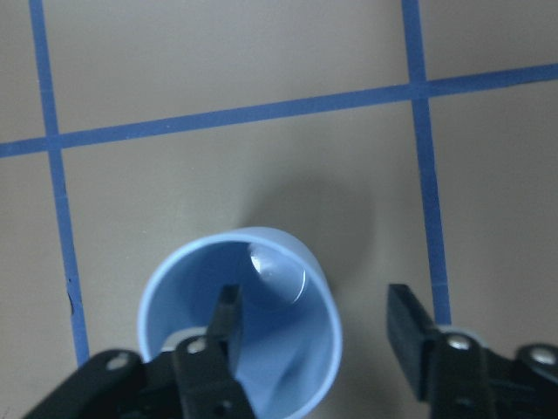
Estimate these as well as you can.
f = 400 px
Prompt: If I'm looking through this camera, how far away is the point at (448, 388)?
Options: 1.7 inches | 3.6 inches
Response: 3.6 inches

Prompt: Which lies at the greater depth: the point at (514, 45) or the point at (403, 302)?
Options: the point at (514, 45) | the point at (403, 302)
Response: the point at (514, 45)

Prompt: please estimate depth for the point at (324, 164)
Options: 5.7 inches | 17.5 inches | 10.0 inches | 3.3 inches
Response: 10.0 inches

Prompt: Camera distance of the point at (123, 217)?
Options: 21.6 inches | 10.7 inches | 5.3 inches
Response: 10.7 inches

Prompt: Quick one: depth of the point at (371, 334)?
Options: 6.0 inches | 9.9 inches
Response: 9.9 inches

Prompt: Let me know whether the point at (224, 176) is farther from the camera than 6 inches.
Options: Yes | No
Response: Yes

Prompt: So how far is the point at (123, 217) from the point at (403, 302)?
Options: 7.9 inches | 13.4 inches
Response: 7.9 inches

